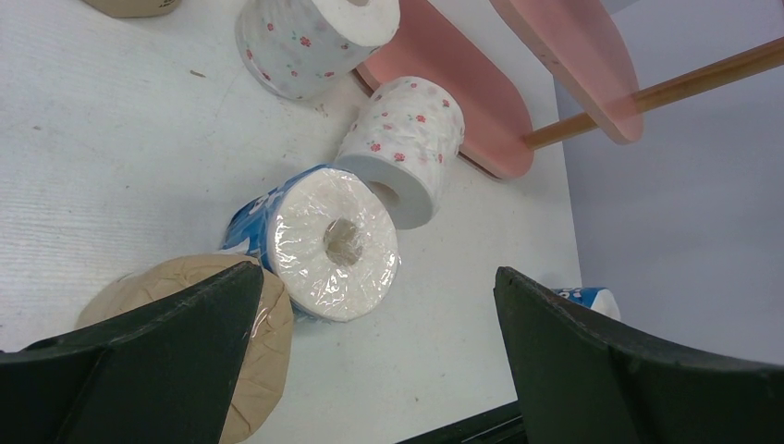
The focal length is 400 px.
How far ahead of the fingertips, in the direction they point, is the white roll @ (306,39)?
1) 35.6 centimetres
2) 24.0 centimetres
2

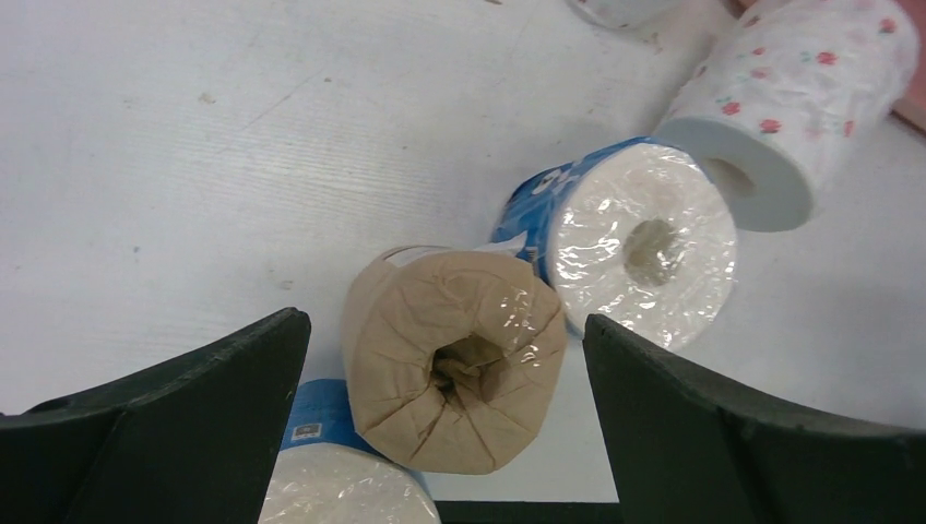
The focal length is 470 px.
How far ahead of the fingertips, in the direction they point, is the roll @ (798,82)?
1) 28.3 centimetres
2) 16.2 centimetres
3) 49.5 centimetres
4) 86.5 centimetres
2

